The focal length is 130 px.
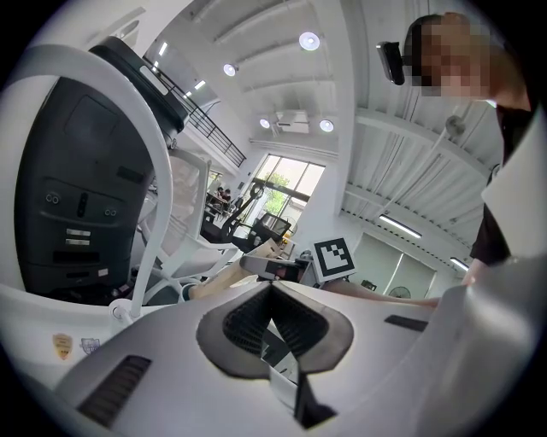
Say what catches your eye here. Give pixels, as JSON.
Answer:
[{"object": "cup", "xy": [190, 291]}]

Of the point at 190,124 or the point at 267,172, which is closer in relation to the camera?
the point at 190,124

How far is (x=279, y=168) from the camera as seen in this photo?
5.314m

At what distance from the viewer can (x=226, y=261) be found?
73.1 centimetres

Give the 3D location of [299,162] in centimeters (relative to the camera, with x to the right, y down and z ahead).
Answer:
(110.4, -231.1, 507.0)

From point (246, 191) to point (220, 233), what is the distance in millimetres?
4432

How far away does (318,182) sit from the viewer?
4492 millimetres

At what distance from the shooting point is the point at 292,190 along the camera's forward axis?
489.4 cm

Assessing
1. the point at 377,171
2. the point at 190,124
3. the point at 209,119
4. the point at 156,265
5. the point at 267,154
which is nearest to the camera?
the point at 156,265

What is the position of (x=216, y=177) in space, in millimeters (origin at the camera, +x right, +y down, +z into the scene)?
(-2669, -1897, 5683)

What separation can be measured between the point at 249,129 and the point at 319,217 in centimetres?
510.9

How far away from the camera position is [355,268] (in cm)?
16.0

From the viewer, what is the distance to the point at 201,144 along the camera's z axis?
402.2 centimetres

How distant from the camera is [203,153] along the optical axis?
451.5 cm

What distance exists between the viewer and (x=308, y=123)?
3.948 metres

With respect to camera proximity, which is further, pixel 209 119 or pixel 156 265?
pixel 209 119

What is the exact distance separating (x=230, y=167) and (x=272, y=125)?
2521 mm

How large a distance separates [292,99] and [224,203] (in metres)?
4.147
